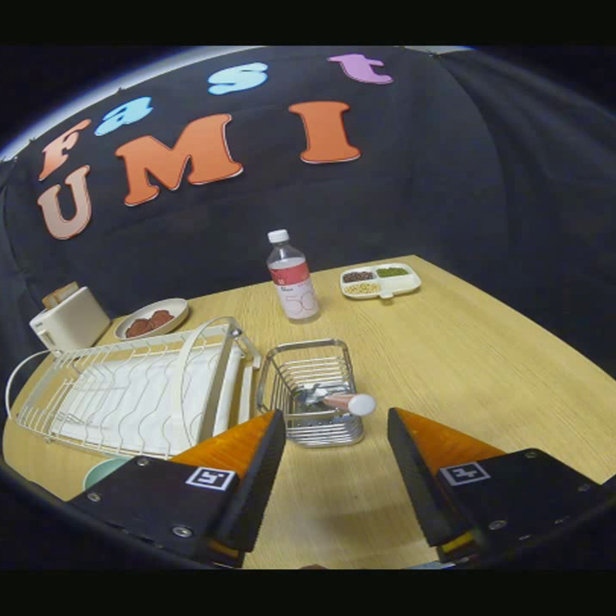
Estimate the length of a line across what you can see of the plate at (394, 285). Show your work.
Actual size ≈ 16.0 cm
Opposite edges: (341, 288), (417, 275)
Size in the image = √((417 − 341)² + (288 − 275)²) = 77 px
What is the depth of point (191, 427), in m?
0.276
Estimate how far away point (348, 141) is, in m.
0.564
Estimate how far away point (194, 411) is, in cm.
30.3
